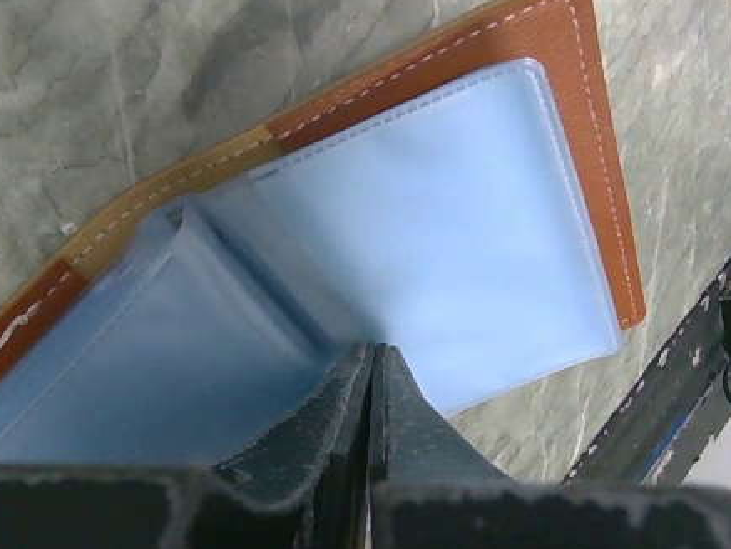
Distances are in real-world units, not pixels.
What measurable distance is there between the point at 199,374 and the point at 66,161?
42 mm

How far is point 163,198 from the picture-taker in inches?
4.66

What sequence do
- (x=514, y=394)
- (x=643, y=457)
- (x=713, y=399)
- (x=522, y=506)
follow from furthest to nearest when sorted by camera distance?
(x=713, y=399) → (x=643, y=457) → (x=514, y=394) → (x=522, y=506)

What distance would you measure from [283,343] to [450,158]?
0.048m

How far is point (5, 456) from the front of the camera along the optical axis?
0.104m

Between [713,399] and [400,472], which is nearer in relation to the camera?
[400,472]

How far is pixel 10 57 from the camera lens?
0.334 feet

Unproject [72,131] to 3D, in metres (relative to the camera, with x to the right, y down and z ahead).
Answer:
(-0.048, -0.024, 0.110)

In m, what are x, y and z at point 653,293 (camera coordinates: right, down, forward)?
(0.124, 0.008, 0.274)

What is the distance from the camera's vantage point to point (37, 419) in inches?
4.11

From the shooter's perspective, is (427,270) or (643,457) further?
(643,457)

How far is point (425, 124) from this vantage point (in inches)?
4.44

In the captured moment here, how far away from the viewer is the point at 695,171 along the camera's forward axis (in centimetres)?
26.8

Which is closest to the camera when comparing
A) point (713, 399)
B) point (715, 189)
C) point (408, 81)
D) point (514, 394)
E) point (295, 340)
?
point (408, 81)

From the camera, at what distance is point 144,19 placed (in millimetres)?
112

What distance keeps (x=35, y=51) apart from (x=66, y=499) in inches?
3.55

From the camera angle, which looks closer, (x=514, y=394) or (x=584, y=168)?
(x=584, y=168)

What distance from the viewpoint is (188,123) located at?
0.122 meters

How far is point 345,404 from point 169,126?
0.059 m

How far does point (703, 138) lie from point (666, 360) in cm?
10.6

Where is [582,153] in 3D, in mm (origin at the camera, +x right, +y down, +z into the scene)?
(43, -24, 127)

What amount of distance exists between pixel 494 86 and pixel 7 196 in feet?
0.265

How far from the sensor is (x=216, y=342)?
0.119 meters
